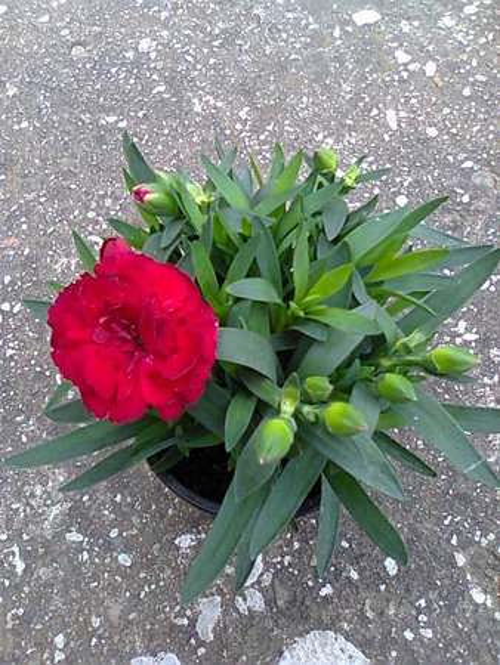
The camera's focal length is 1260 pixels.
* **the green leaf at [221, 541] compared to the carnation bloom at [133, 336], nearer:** the carnation bloom
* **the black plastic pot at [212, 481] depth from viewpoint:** 67.6 cm
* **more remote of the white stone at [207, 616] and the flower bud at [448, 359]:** the white stone
